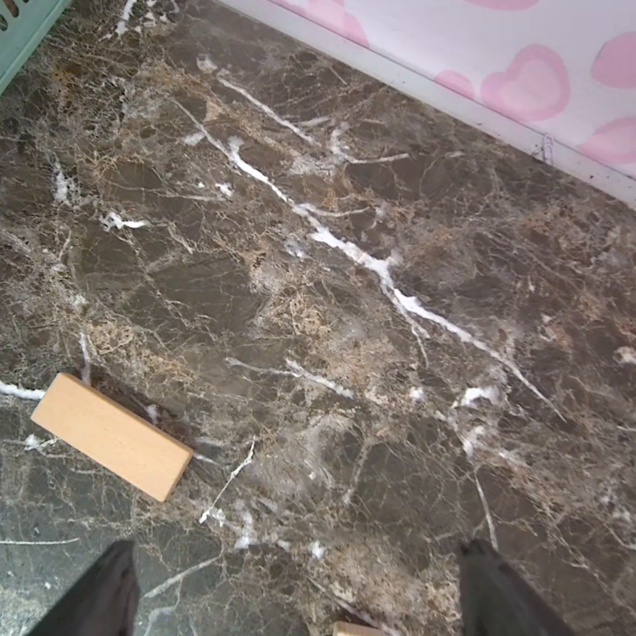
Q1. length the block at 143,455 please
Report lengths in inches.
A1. 4

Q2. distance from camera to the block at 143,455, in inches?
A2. 10

